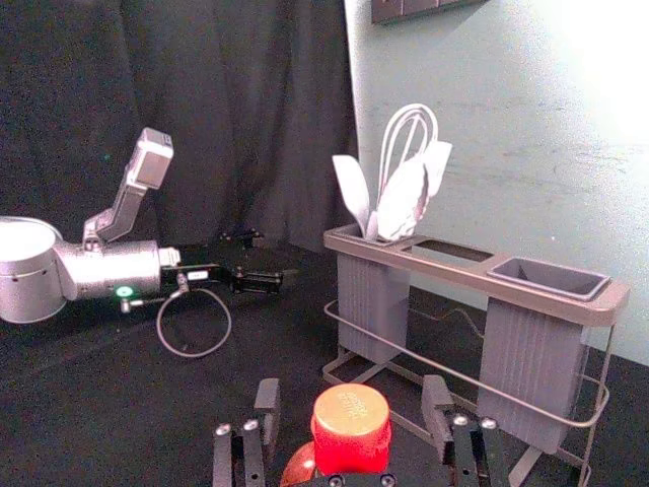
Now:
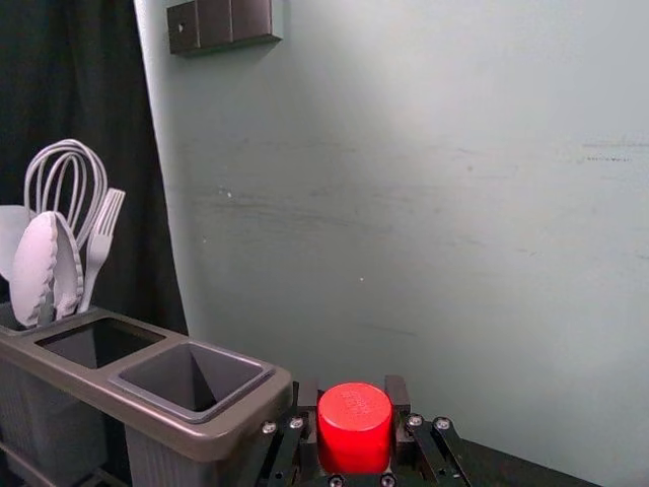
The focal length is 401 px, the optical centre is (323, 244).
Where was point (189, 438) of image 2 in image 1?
[584, 310]
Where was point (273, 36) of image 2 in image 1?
out of view
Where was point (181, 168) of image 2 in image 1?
[367, 130]
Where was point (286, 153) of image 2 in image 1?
[481, 114]
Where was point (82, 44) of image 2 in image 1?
[297, 20]
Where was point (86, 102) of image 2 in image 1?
[296, 72]
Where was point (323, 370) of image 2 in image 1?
hidden
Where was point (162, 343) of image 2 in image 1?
[499, 257]
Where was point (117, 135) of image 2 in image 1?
[318, 100]
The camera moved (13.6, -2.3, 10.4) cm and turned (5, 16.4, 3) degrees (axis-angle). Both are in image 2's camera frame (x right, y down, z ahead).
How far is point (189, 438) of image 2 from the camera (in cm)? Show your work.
In image 1: (584, 310)
Lens distortion: small
With the camera's turn undone = (584, 310) rotated by (-5, -16.4, -3) degrees = (449, 326)
Shift in x = 449 - 189 = 260 px
Pixels from centre = 449 - 323 = 126 px
Depth = (focal length · move right - pixels from centre · move ahead) / shift = (401 · 13.6 - 126 · 10.4) / 260 = (5453.6 - 1310.4) / 260 = 4143.2 / 260 = 15.9 cm
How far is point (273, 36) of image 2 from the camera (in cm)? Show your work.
In image 1: out of view, so can't triangulate
Estimated depth ≈ 71.2 cm
